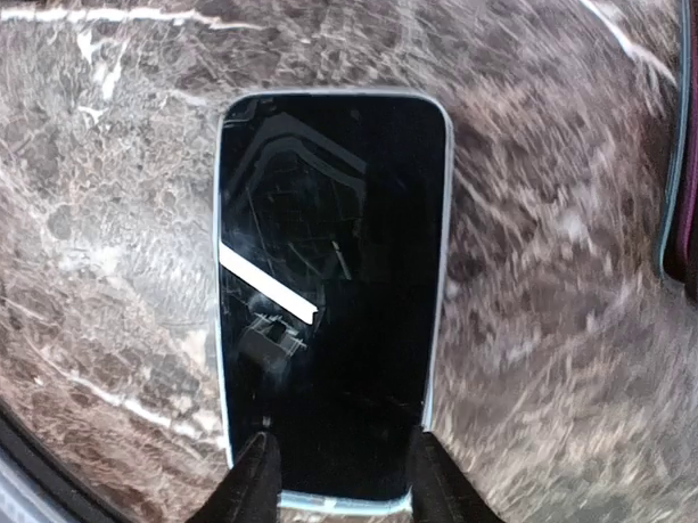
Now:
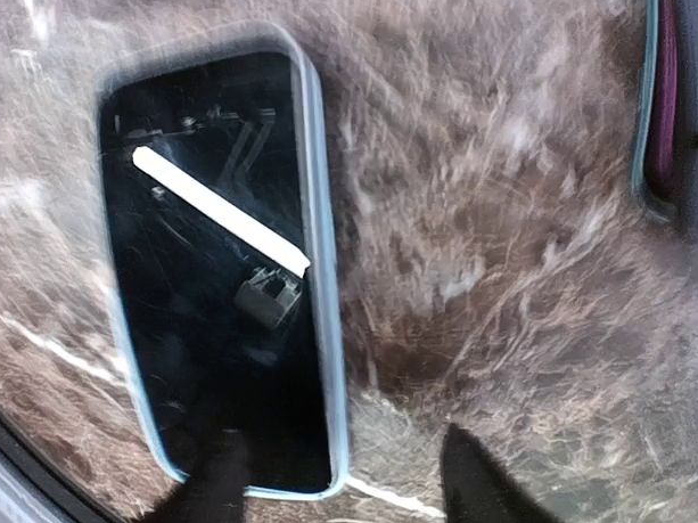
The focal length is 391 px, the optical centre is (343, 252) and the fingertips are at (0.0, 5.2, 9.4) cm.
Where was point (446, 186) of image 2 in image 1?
[516, 274]
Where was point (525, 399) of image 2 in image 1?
[564, 435]
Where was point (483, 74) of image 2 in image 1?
[548, 173]
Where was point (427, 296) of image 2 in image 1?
[496, 360]
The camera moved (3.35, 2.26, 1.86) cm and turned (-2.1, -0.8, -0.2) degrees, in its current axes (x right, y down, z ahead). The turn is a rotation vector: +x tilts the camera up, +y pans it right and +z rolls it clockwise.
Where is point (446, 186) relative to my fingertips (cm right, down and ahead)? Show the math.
Match in image 1: (516, 274)
Lens distortion: too large to triangulate
Estimated depth ≈ 11.3 cm
Right of the camera ≈ 3.1 cm
Down from the camera ≈ -2.0 cm
Offset = (right, down, depth) - fingertips = (3.1, -2.0, 11.3) - (0.0, 5.2, 9.4) = (3.1, -7.2, 1.9) cm
Would closing now pinch that exact spot? no
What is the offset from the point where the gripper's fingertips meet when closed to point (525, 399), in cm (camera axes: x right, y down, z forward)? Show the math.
Match in image 1: (564, 435)
Lens distortion: too large to triangulate
Estimated depth ≈ 12.0 cm
Right of the camera ≈ 6.4 cm
Down from the camera ≈ 5.1 cm
Offset = (right, down, depth) - fingertips = (6.4, 5.1, 12.0) - (0.0, 5.2, 9.4) = (6.4, -0.1, 2.6) cm
Would closing now pinch that exact spot? no
